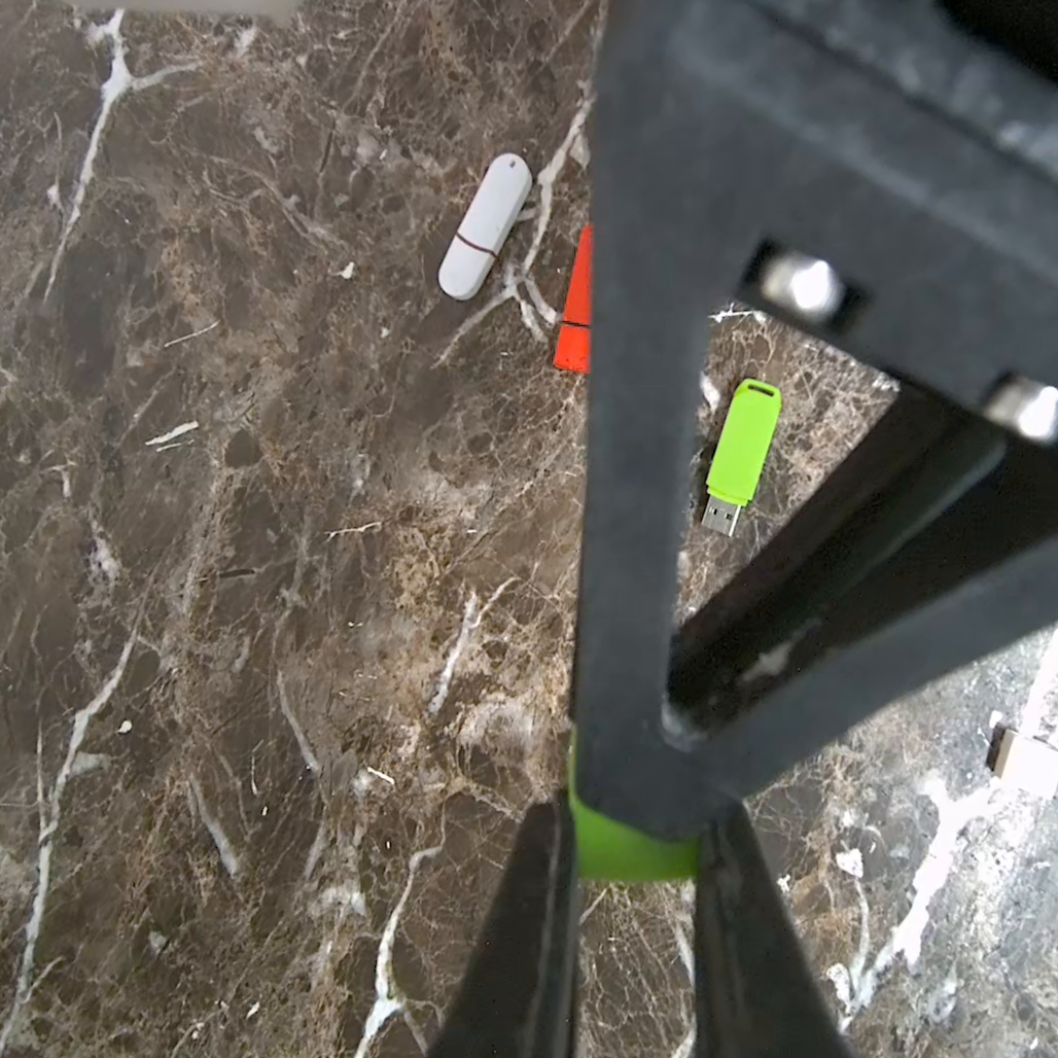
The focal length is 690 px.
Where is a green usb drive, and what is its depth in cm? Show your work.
Position in the image: (755, 400)
Opposite edges: (716, 530), (764, 383)
Size in the image = √((764 − 716)² + (530 − 383)²) = 155 px
Physical size ≈ 5.5 cm
Depth = focal length × physical size / size in the image = 690 × 5.5 / 155 = 24.5 cm
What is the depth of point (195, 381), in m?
0.306
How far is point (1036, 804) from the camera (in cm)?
24.6
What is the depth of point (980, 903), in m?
0.247
